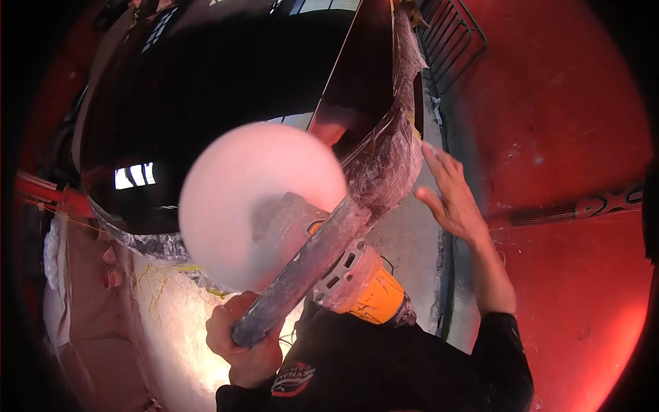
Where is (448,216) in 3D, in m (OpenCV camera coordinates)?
(0.160, 0.004, 0.293)

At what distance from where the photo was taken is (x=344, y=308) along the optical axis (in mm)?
211

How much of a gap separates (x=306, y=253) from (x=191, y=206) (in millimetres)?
186

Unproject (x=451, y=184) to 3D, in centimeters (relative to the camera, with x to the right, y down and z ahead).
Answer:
(16.6, -4.5, 29.2)

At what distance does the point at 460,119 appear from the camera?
5.576 feet

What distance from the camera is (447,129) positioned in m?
2.004

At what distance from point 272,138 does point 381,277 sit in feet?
0.712

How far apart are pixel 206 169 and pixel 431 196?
0.310 meters

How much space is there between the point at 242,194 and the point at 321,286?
141mm

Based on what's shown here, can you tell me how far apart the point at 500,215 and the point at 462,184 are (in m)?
1.223

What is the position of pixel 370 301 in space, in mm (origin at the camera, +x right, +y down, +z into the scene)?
(33, 105, 239)

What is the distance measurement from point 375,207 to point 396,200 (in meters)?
0.088

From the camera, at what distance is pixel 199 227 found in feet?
0.717

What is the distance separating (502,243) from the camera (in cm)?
113.6

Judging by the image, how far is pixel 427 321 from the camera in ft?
4.703

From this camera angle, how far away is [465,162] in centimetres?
169.5

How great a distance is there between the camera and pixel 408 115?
49.0 cm

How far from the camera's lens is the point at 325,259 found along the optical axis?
128 millimetres
